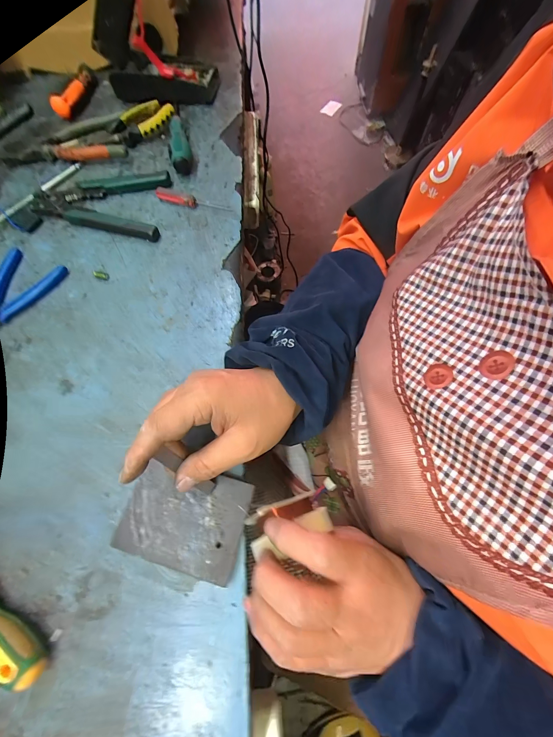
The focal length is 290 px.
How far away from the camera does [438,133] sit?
57.74 inches

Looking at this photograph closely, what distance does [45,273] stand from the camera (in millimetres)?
368

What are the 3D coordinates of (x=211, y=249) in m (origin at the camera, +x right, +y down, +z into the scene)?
(-0.083, -0.152, 0.374)

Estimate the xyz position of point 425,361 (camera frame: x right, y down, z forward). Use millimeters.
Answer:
(98, -5, 191)

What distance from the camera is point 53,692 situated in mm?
225

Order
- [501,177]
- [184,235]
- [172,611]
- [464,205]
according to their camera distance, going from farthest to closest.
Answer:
[184,235] → [172,611] → [464,205] → [501,177]

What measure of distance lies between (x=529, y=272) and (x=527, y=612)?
0.167m

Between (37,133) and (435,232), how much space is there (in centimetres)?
60.6

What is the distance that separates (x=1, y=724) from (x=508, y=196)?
19.93 inches

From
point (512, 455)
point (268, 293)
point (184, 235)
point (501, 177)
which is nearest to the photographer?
point (512, 455)

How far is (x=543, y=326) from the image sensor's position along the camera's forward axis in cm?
14.2

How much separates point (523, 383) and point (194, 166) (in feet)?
1.563

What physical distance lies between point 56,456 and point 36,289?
0.207 metres

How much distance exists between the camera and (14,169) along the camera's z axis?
1.437 feet

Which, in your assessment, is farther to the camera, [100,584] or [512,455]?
[100,584]

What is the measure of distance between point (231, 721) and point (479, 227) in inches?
15.15

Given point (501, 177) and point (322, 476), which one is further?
point (322, 476)

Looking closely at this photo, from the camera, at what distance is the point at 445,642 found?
0.624ft

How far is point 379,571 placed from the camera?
0.658ft

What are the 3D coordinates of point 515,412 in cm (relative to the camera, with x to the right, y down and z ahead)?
(12.0, 2.2, 14.7)

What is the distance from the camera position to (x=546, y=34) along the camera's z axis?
0.537ft

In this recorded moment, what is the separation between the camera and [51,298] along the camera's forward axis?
0.352 m
